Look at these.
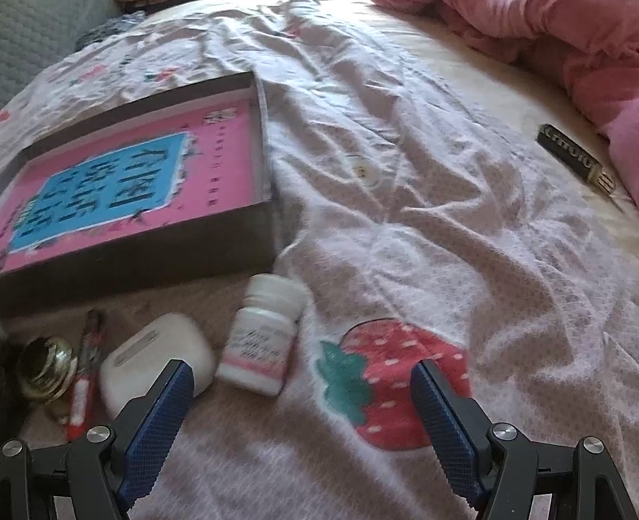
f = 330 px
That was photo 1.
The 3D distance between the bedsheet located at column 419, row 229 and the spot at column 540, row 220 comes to 9 centimetres.
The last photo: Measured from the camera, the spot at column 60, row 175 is 25 centimetres away.
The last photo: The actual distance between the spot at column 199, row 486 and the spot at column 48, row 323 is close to 14 centimetres.
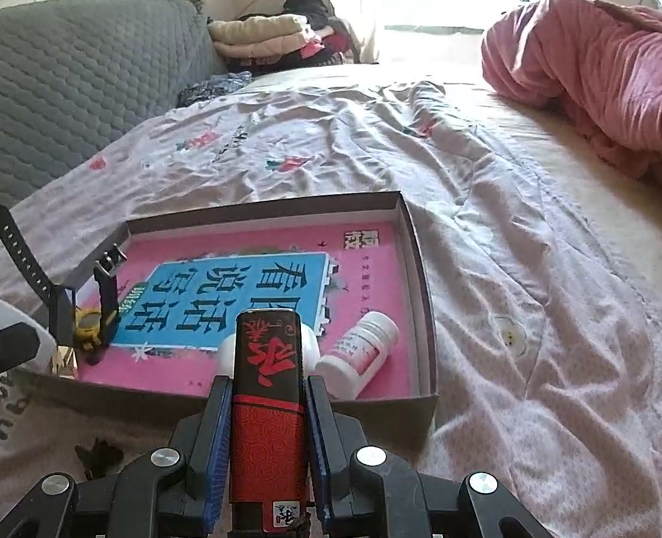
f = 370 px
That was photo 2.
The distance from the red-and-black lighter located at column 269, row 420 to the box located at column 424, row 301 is 14 centimetres.
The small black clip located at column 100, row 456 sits 16 centimetres from the camera.
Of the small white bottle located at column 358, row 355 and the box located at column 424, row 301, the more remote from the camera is the box.
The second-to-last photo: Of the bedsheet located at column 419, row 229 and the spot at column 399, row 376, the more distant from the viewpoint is the bedsheet located at column 419, row 229.
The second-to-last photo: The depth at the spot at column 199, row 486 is 10 centimetres.
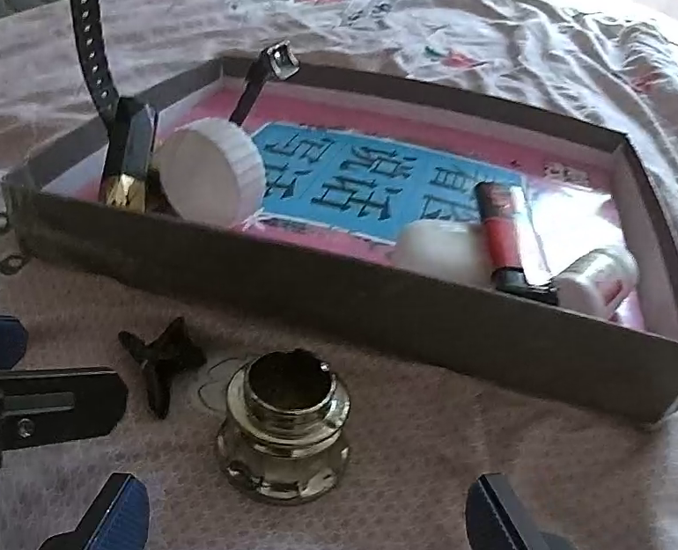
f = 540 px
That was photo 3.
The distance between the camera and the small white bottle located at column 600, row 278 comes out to 19 centimetres.
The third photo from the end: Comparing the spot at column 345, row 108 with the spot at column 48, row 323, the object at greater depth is the spot at column 345, row 108.
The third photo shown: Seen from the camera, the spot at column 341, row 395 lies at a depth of 16 centimetres.
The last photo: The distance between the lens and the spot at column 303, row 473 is 15 centimetres.
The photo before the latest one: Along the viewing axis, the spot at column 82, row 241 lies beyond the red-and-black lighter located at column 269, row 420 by 29 centimetres.
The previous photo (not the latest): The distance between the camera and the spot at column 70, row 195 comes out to 55 centimetres.
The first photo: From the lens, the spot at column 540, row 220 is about 19 centimetres away.
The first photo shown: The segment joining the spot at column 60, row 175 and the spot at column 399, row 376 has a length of 34 centimetres.
